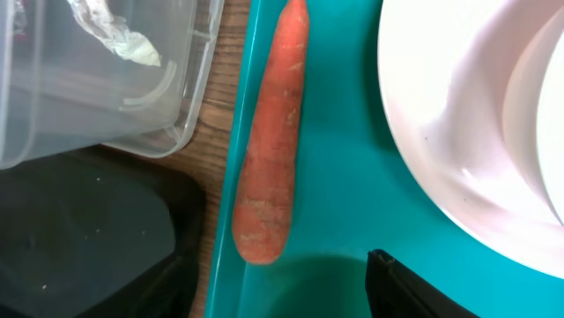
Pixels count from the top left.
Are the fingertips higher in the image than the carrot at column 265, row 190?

no

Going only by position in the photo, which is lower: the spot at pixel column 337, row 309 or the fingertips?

the spot at pixel column 337, row 309

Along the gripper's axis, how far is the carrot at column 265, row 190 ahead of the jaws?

41 mm

